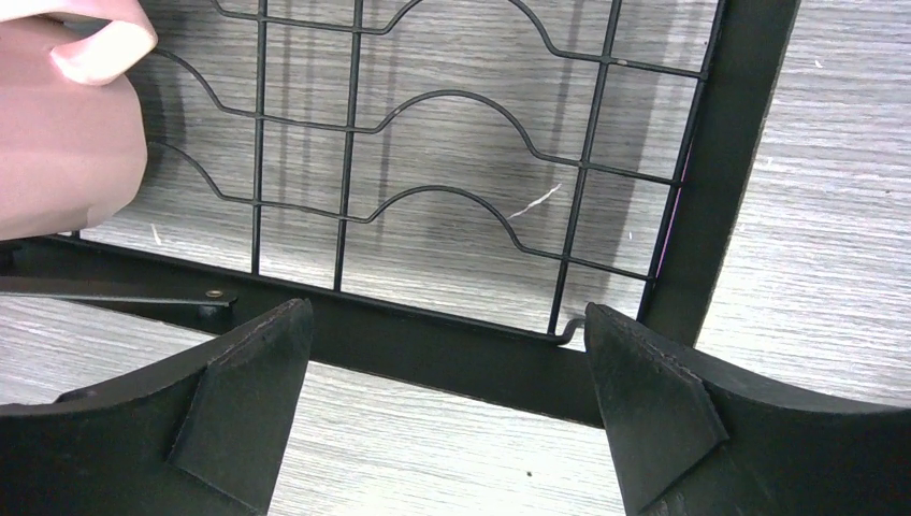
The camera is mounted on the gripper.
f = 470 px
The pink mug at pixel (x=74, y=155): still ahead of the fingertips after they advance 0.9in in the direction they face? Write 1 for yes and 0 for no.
1

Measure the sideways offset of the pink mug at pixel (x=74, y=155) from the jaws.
Left by 5.2in

